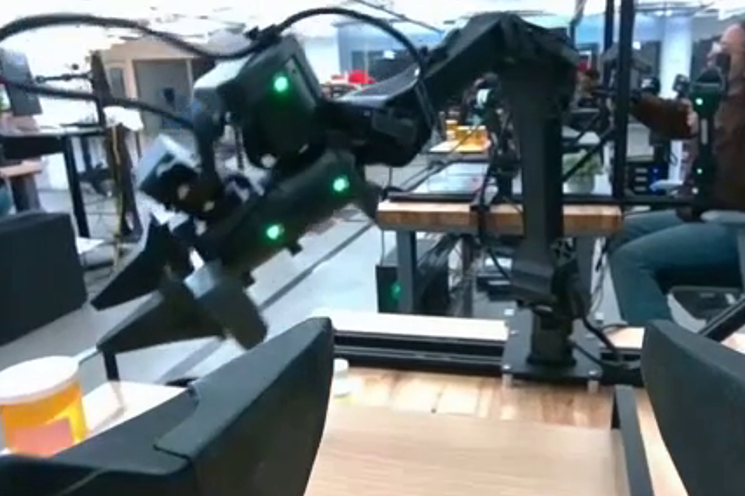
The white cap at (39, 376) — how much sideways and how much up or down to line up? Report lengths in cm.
25.0 cm to the left and 12.6 cm down to line up with the white cap at (39, 376).

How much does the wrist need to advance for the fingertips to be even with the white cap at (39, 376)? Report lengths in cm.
18.5 cm forward.

